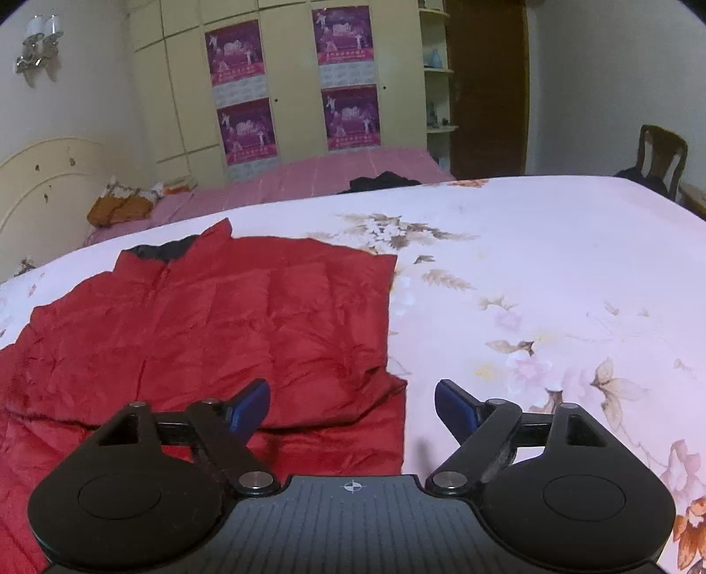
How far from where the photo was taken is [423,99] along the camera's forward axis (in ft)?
6.544

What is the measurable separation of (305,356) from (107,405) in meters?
0.178

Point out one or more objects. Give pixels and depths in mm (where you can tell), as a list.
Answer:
- wooden chair (662, 154)
- floral bed sheet (551, 273): 310 mm
- pink cover (336, 171): 1533 mm
- headboard (48, 186)
- red quilted jacket (212, 317): 282 mm

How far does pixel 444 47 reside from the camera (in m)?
2.041

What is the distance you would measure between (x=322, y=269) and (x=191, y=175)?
7.800 ft

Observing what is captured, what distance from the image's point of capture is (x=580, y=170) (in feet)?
6.938

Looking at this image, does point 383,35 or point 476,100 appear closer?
point 383,35

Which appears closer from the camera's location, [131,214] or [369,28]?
[131,214]

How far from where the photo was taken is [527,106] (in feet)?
7.876

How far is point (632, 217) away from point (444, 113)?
2515mm

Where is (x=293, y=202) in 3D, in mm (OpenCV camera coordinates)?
(-104, -169, 519)

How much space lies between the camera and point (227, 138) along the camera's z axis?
2.014 meters

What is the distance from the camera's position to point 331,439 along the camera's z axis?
0.186m

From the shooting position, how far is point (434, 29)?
6.317 feet

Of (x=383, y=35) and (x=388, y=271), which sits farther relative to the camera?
(x=383, y=35)

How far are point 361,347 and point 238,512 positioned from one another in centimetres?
18.8

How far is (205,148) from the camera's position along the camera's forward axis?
6.637ft

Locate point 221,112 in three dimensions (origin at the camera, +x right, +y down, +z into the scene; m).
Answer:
(-0.941, -1.349, 1.884)
